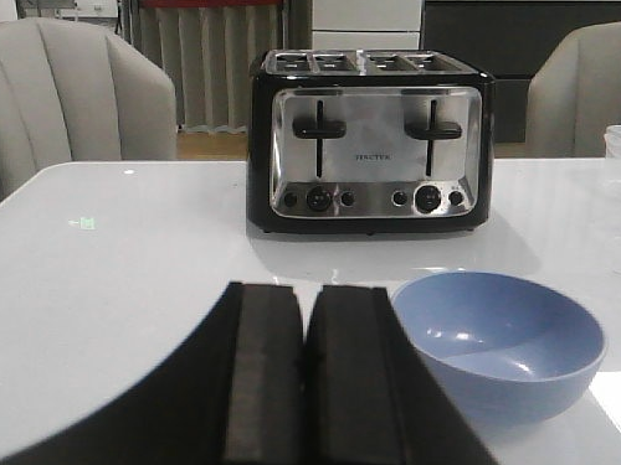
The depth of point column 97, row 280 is 56.6 cm.
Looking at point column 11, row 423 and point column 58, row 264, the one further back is point column 58, row 264.
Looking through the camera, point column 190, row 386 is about 8.3 cm away.
